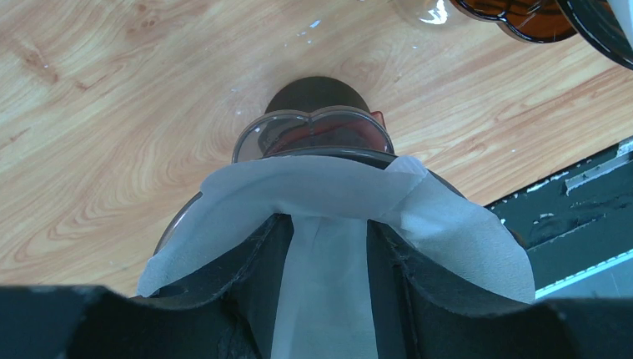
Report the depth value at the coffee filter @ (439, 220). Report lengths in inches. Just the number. 5.1
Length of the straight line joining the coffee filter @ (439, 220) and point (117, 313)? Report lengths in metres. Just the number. 0.112
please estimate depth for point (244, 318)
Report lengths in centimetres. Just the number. 7.7
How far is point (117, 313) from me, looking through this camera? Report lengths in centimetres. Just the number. 3.7
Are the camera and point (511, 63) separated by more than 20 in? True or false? false
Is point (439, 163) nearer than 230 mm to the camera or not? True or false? false
